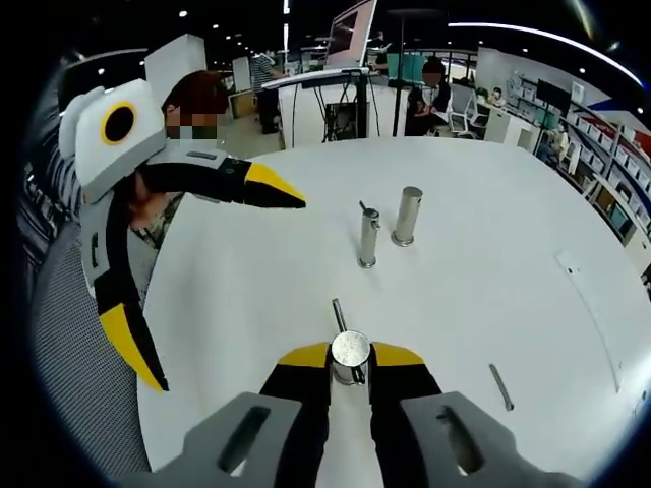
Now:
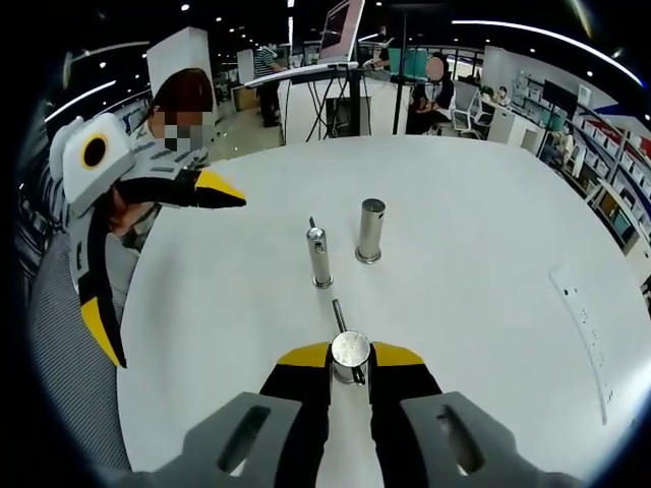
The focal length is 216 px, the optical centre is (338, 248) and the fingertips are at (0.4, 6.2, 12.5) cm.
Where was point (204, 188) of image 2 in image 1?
[257, 183]
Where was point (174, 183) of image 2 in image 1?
[217, 173]
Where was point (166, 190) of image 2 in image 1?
[206, 181]
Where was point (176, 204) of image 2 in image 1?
[216, 199]
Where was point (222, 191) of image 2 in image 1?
[278, 188]
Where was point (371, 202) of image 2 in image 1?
[410, 190]
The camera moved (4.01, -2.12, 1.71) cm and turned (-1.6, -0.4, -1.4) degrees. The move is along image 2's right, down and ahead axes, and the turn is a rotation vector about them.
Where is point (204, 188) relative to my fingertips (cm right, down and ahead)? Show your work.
Same point in image 1: (257, 183)
Lens distortion: too large to triangulate
Estimated depth ≈ 14.5 cm
Right of the camera ≈ -10.8 cm
Down from the camera ≈ -4.9 cm
Offset = (right, down, depth) - fingertips = (-10.8, -4.9, 14.5) - (0.4, 6.2, 12.5) = (-11.2, -11.1, 2.0) cm
Would closing now pinch that exact spot? no
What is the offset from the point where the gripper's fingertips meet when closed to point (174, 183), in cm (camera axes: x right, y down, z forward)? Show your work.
Same point in image 1: (217, 173)
Lens distortion: too large to triangulate
Estimated depth ≈ 13.6 cm
Right of the camera ≈ -13.8 cm
Down from the camera ≈ -5.5 cm
Offset = (right, down, depth) - fingertips = (-13.8, -5.5, 13.6) - (0.4, 6.2, 12.5) = (-14.2, -11.7, 1.1) cm
Would closing now pinch that exact spot? no
